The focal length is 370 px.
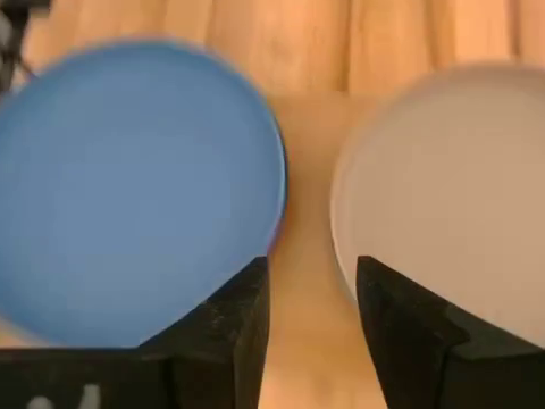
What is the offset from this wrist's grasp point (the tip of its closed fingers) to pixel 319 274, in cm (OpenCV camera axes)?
(1.8, 2.8, 13.6)

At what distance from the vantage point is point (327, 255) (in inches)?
9.73

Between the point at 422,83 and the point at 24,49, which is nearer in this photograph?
the point at 422,83

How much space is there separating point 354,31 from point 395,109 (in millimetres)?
144

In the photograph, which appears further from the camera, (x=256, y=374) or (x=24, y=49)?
(x=24, y=49)

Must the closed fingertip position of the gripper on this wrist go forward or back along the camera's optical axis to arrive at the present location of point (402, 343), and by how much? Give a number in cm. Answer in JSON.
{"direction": "back", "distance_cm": 3.5}

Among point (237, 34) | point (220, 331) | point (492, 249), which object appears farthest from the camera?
point (237, 34)

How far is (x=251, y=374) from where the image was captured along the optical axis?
75mm

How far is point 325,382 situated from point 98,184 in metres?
0.204

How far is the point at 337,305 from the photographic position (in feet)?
0.781

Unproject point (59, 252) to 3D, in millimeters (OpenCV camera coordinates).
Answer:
(-140, 32, 246)

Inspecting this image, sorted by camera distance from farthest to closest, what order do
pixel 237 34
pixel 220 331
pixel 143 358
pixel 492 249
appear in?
1. pixel 237 34
2. pixel 492 249
3. pixel 220 331
4. pixel 143 358

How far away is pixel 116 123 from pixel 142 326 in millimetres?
143

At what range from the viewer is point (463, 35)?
0.315 meters

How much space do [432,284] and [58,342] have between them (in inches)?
8.71

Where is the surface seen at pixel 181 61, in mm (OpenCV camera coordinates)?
(-64, -100, 260)

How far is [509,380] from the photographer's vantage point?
0.145ft

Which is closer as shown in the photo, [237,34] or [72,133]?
[72,133]

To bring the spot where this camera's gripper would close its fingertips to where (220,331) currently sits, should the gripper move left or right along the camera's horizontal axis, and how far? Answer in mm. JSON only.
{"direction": "left", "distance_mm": 23}

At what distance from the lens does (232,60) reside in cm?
34.3

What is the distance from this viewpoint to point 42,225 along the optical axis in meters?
0.248

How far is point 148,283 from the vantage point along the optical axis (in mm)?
244

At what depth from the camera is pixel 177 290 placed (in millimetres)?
240

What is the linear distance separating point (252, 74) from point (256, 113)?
0.351 feet

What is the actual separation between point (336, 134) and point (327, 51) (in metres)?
0.108

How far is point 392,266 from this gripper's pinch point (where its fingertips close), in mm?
136

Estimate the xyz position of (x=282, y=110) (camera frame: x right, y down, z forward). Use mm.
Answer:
(8, -71, 278)
